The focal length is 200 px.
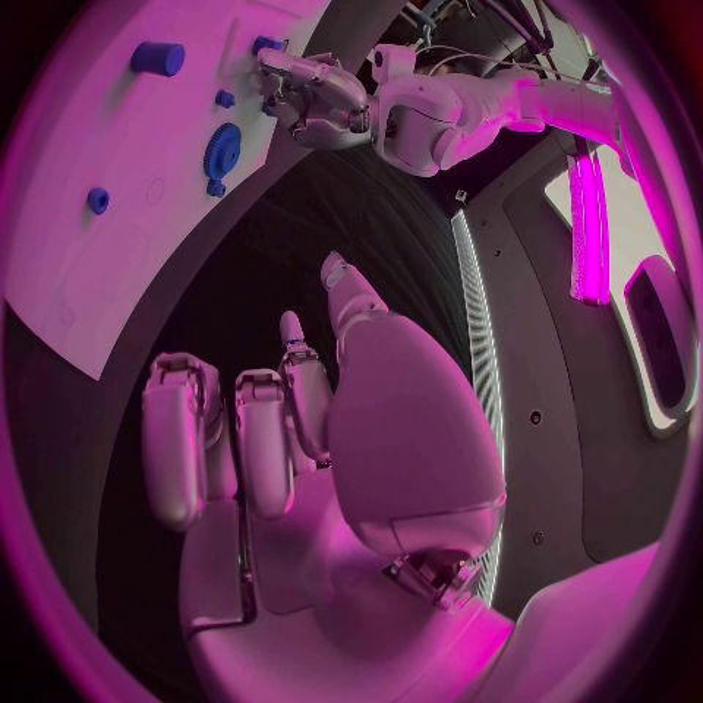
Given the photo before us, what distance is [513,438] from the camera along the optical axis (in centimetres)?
94.7

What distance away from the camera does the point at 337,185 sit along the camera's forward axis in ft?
3.176

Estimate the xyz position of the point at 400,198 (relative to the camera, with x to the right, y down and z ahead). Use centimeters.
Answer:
(49.8, -111.9, 157.1)

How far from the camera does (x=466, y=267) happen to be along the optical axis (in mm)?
2000

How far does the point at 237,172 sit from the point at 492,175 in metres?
3.495

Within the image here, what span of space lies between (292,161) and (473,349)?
1645 millimetres

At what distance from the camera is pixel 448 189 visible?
2.478 m

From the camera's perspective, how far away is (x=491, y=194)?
204.0 cm

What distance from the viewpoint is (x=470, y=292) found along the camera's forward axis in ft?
5.862

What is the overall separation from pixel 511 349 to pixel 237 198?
5.749 feet

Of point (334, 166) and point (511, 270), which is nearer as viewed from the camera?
point (334, 166)

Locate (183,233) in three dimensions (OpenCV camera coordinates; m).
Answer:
(-0.213, -0.124, 0.191)

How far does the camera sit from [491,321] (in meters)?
1.472

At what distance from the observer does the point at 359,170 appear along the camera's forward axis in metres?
1.257

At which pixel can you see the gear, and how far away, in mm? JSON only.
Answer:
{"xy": [223, 151], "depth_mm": 157}

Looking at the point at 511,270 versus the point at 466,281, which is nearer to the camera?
the point at 511,270

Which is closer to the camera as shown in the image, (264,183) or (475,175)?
(264,183)

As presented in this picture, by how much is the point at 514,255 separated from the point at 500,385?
1140mm
